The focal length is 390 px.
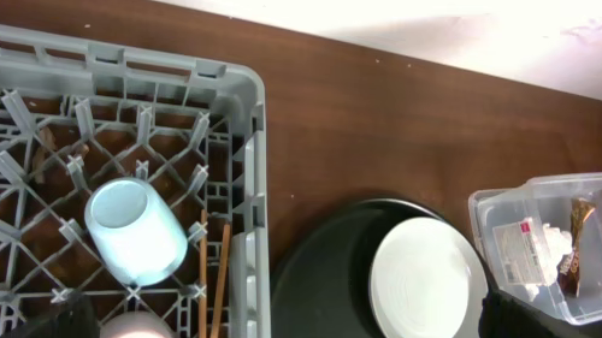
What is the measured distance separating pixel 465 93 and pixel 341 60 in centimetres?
24.4

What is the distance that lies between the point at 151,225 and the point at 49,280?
0.134 m

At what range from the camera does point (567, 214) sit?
2.243ft

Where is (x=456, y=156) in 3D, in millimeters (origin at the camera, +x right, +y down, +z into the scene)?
(248, -19, 630)

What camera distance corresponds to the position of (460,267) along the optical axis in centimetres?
54.6

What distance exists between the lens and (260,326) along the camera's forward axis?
12.98 inches

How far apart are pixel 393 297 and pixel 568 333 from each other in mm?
451

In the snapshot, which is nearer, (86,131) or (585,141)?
(86,131)

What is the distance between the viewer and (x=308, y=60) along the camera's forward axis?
0.574 metres

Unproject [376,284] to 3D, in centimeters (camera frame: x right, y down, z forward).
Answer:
(9.4, 14.6, 49.2)

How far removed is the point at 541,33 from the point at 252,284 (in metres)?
0.586

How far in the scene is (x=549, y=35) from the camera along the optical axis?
2.041 ft

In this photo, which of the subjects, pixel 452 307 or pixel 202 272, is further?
pixel 452 307

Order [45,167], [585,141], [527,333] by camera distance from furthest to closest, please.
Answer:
[585,141], [45,167], [527,333]

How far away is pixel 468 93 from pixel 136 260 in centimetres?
60.8

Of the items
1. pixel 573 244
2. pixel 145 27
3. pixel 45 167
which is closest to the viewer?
pixel 45 167

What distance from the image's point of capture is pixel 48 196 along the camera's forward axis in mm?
377

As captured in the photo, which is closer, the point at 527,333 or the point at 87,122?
the point at 527,333

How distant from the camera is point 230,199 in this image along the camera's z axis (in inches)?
17.16

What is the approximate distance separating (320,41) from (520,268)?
425 millimetres

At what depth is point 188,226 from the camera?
41.8cm

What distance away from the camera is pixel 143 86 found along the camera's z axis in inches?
15.90

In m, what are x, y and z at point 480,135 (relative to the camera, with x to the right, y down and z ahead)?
(0.304, -0.057, 0.668)
